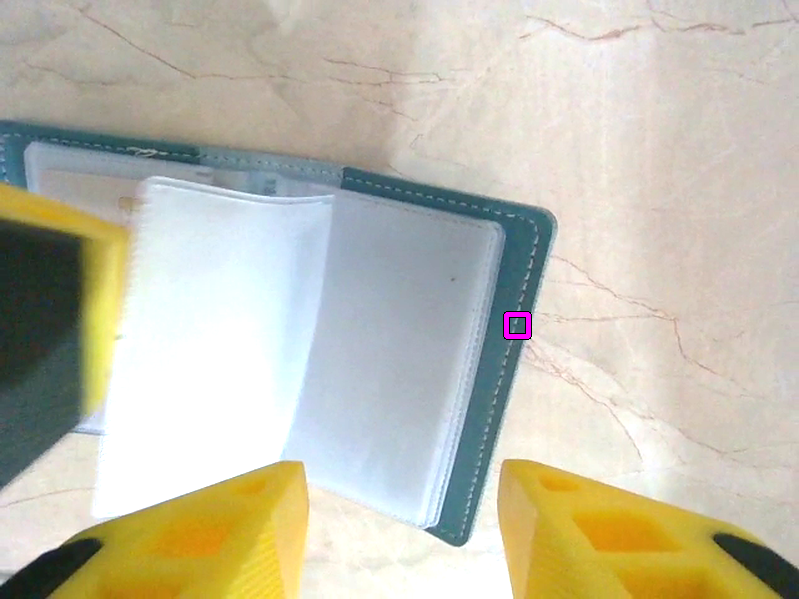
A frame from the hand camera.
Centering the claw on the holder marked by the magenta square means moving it 3.0 cm to the right and 1.1 cm up.
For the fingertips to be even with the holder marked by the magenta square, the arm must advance 4.4 cm.
